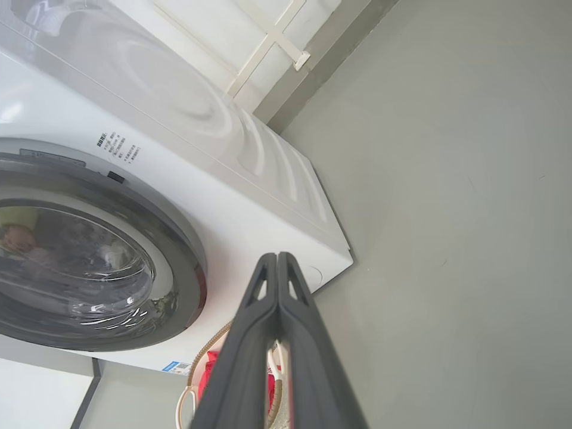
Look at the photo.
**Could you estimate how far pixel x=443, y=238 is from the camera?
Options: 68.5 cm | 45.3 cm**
45.3 cm

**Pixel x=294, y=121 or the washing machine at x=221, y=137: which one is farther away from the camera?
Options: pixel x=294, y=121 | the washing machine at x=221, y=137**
pixel x=294, y=121

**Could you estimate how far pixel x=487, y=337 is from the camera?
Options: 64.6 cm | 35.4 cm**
35.4 cm

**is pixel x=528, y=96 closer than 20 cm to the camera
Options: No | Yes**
No

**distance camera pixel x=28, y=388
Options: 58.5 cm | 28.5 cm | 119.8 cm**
119.8 cm

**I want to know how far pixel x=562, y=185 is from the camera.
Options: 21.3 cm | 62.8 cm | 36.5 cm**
36.5 cm

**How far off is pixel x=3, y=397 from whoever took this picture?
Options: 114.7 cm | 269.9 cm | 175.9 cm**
114.7 cm

